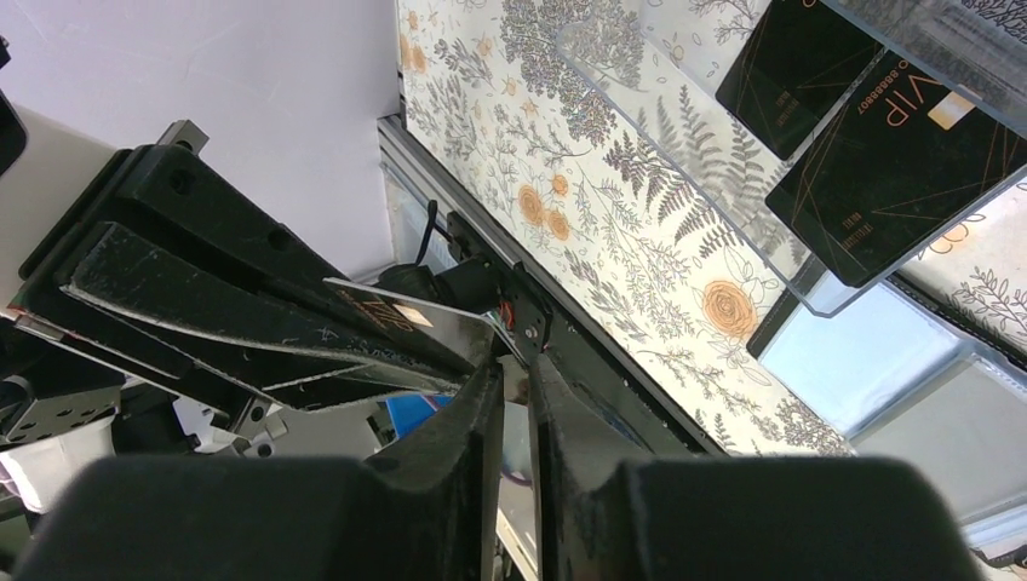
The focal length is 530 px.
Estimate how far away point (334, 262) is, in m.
0.86
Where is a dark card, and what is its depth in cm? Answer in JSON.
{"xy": [911, 154], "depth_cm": 18.6}
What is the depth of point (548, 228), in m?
0.48
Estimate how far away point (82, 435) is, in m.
0.31
